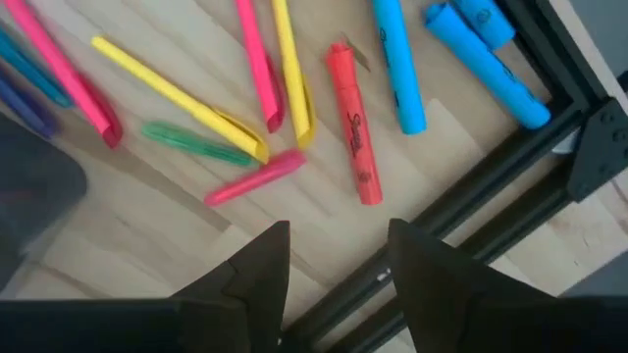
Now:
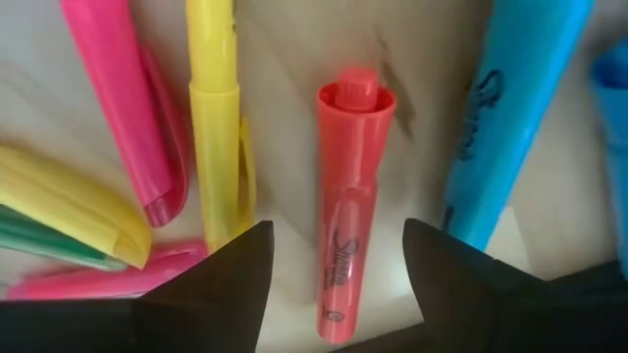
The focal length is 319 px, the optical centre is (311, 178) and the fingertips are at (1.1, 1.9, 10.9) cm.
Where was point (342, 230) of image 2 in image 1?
[349, 111]
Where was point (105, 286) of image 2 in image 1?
[250, 183]
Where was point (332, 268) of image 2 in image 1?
[353, 137]
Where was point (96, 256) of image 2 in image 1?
[246, 161]
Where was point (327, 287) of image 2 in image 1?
[355, 155]
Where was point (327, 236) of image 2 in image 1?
[344, 119]
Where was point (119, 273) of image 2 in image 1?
[255, 175]
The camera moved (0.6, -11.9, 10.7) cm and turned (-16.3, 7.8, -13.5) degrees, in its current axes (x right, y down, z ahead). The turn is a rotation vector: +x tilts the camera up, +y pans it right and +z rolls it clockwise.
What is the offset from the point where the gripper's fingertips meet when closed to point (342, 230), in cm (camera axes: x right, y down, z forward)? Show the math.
Match in image 1: (349, 111)
Lens distortion: small
Without the rotation = (349, 111) rotated by (16.3, -7.8, 13.5) degrees = (334, 16)
Shift in y = 16 − 230 = -214 px
Pixels from centre = 16 − 178 = -162 px
Depth = (focal length × move down − pixels from centre × move ahead) ÷ shift = (319 × (-11.9) − (-162) × 10.7) ÷ (-214) = (-3796.1 − (-1733.4)) ÷ (-214) = -2062.7 ÷ (-214) = 9.6 cm
Right of the camera = (x − centre x) × depth ÷ focal length = (342 − 311) × 9.6 ÷ 319 = 0.9 cm
Down from the camera = (y − centre y) × depth ÷ focal length = (230 − 178) × 9.6 ÷ 319 = 1.6 cm
From the fingertips = (right, down, depth) − fingertips = (0.9, 1.6, 9.6) − (1.1, 1.9, 10.9) = (-0.2, -0.3, -1.3) cm
Is that point where the fingertips would close? yes
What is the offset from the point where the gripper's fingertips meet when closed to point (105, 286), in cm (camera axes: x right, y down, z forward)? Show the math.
Match in image 1: (250, 183)
Lens distortion: small
Without the rotation = (250, 183) rotated by (16.3, -7.8, 13.5) degrees = (212, 68)
Shift in y = 68 − 286 = -218 px
Pixels from centre = 68 − 178 = -110 px
Depth = (focal length × move down − pixels from centre × move ahead) ÷ shift = (319 × (-11.9) − (-110) × 10.7) ÷ (-218) = (-3796.1 − (-1177)) ÷ (-218) = -2619.1 ÷ (-218) = 12.0 cm
Right of the camera = (x − centre x) × depth ÷ focal length = (105 − 311) × 12.0 ÷ 319 = -7.7 cm
Down from the camera = (y − centre y) × depth ÷ focal length = (286 − 178) × 12.0 ÷ 319 = 4.1 cm
From the fingertips = (right, down, depth) − fingertips = (-7.7, 4.1, 12.0) − (1.1, 1.9, 10.9) = (-8.8, 2.2, 1.1) cm
Is that point where the fingertips would close? no
